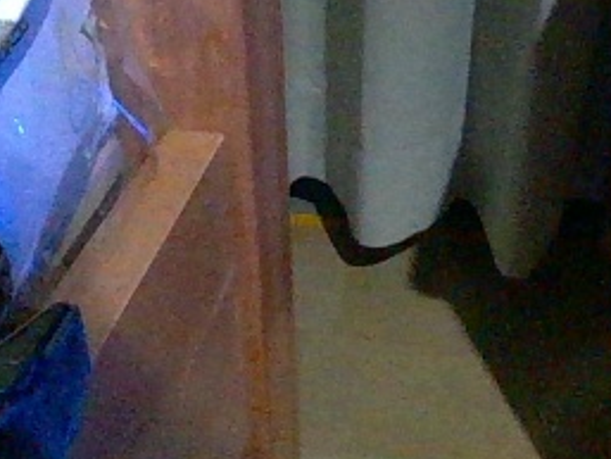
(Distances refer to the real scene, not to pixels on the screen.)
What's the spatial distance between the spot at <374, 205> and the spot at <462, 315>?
130 mm
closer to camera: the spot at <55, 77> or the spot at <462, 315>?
The spot at <55, 77>
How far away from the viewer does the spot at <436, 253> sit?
966 mm
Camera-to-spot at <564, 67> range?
770 mm
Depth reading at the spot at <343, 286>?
924 mm
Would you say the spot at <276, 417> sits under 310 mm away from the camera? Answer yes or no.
No
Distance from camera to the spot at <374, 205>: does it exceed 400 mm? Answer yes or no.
Yes
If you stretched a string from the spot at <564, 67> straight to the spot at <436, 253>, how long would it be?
265 mm
